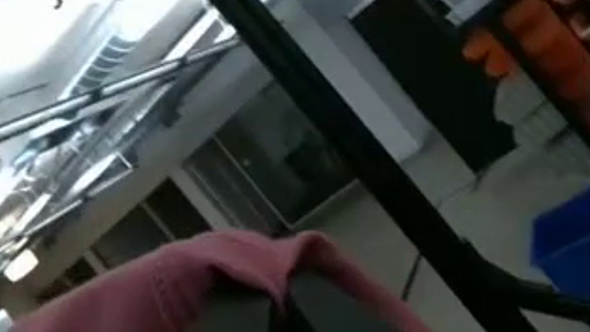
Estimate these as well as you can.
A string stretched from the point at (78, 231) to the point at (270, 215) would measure 5.8 feet.
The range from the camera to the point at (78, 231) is 17.5 feet.
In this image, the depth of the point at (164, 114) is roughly 18.2 feet.
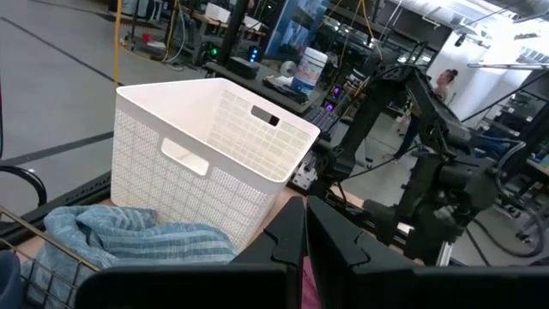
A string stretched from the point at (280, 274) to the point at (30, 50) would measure 12.6 feet.
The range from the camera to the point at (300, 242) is 0.2 feet.
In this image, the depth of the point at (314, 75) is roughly 4.1 feet.
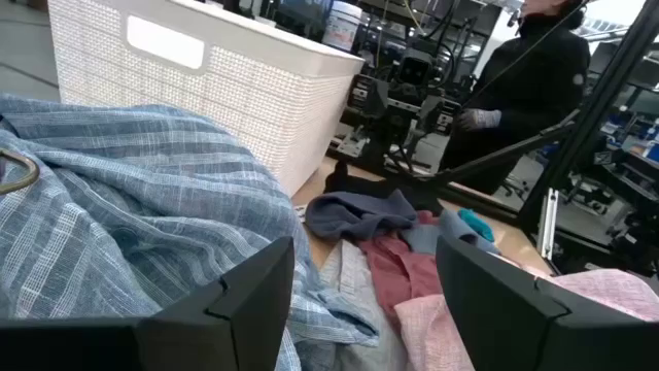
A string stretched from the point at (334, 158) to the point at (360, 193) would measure 0.6 feet.
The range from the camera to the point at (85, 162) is 0.6 feet.
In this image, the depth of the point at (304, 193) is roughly 1.8 feet.
